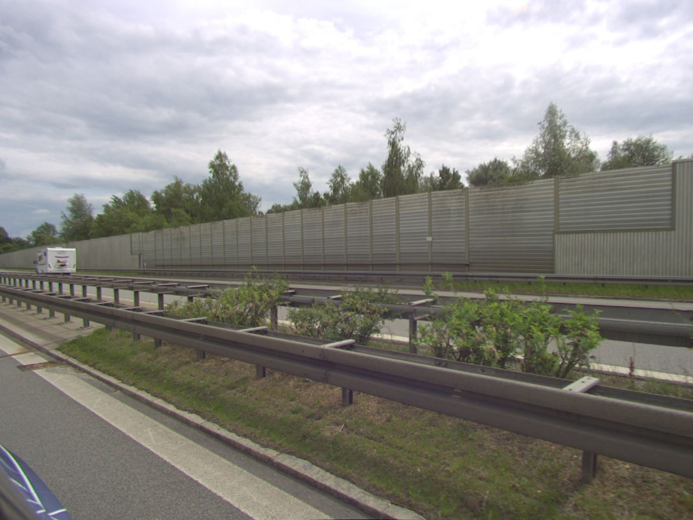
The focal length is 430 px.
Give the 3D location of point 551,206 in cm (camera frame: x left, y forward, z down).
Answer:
(-843, 1742, -213)

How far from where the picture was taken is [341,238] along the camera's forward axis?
25.7 m

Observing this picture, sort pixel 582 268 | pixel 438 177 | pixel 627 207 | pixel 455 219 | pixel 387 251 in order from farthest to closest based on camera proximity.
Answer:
pixel 438 177 > pixel 387 251 > pixel 455 219 > pixel 582 268 > pixel 627 207

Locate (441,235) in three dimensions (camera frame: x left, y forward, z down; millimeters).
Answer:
(-4610, 20828, -1145)

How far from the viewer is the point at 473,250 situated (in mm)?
19749

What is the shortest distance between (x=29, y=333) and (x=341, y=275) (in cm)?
1574

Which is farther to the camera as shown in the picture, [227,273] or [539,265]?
[227,273]

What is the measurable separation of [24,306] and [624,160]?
215 ft

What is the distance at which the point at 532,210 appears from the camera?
17.9 metres

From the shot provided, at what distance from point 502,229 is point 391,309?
15.3 meters

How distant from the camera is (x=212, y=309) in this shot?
11405 millimetres

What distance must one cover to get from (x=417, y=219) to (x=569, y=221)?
7.18m

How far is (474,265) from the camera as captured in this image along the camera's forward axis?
19.8 m

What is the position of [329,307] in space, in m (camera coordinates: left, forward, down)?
(0.24, 6.18, 0.65)

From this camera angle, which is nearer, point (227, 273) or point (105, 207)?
point (227, 273)

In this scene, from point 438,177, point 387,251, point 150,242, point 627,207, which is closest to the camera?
point 627,207

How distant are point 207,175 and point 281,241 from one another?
2522cm

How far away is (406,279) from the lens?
2066 centimetres

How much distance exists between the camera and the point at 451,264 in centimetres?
2047

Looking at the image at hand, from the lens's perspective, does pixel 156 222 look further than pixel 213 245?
Yes

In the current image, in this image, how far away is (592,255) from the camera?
16.4 m

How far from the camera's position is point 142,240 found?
4817cm

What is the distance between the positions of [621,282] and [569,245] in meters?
2.98
